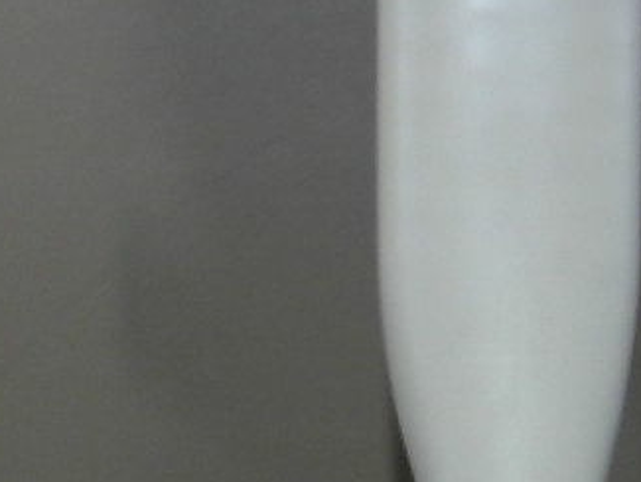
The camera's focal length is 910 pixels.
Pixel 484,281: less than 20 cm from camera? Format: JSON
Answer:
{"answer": true}
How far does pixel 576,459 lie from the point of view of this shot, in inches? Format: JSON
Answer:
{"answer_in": 4.6}
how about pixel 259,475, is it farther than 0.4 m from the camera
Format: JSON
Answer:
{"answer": false}
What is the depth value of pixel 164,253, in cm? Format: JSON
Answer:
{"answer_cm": 23.7}
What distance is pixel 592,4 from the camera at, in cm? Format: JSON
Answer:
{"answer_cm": 11.8}
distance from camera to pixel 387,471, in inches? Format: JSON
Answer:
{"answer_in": 8.8}
